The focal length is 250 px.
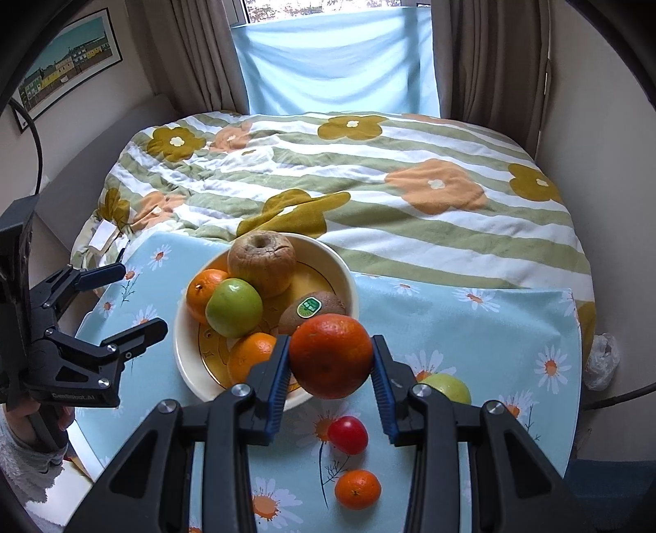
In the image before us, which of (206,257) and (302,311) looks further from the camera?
(206,257)

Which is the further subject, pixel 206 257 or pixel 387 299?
pixel 206 257

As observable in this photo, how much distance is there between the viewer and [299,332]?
0.106 meters

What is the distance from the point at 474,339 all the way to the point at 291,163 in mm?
785

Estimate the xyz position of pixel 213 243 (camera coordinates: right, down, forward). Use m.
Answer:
(-0.178, -0.057, 0.359)

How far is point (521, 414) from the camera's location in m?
0.164

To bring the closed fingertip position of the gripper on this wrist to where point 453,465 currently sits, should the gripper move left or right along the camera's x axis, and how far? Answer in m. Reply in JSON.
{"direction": "right", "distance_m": 0.029}

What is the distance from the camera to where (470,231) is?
51.6cm

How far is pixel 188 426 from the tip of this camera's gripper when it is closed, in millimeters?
83

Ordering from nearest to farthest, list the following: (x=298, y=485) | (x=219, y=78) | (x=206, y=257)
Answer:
(x=298, y=485) → (x=206, y=257) → (x=219, y=78)

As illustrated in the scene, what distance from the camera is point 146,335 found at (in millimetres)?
136

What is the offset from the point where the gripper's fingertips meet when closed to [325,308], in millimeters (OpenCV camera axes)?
(-4, -12, 87)

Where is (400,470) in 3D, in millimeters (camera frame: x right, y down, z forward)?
(62, 164, 165)

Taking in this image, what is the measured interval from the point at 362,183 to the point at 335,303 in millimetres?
544

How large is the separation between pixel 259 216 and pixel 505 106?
1.236 meters

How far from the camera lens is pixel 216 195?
0.774 meters

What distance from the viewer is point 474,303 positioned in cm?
24.7

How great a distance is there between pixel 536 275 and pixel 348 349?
53.2 cm

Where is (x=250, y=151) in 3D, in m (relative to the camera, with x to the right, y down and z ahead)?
(-0.315, -0.515, 0.885)

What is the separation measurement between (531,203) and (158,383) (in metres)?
0.910

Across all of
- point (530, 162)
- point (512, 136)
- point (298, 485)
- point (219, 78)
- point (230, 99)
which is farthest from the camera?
point (230, 99)

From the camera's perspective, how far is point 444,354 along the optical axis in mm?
218

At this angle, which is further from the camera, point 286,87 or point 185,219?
point 286,87

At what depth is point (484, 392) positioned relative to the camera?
0.617ft

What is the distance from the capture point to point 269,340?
201mm

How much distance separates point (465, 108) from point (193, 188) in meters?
1.310

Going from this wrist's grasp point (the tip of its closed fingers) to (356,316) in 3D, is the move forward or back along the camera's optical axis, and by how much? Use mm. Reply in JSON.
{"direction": "forward", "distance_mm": 86}
